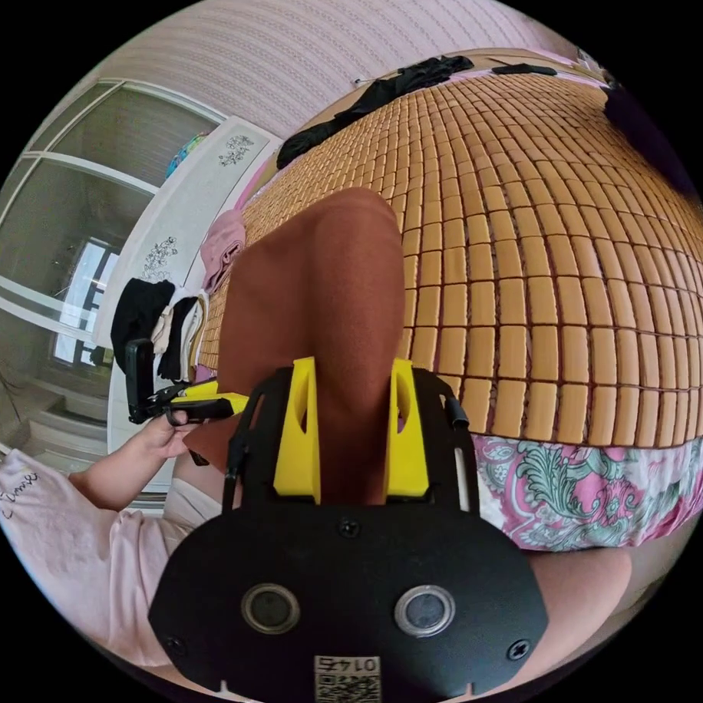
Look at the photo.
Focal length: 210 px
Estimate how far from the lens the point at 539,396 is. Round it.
4 inches
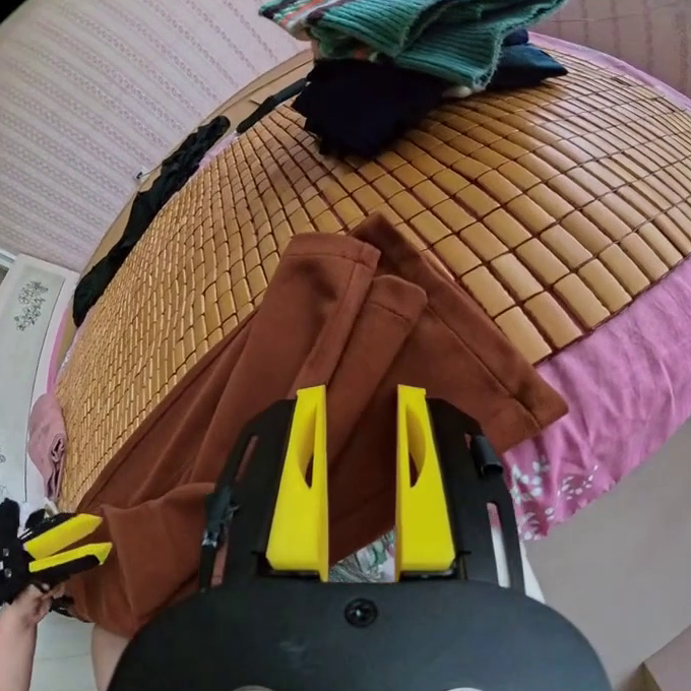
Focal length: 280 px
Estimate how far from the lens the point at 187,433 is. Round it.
10 inches
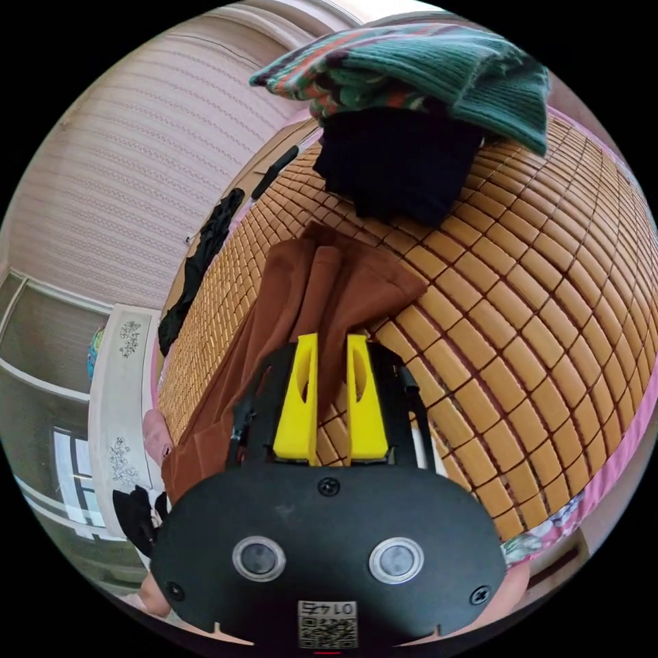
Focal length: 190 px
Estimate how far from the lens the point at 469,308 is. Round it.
5 inches
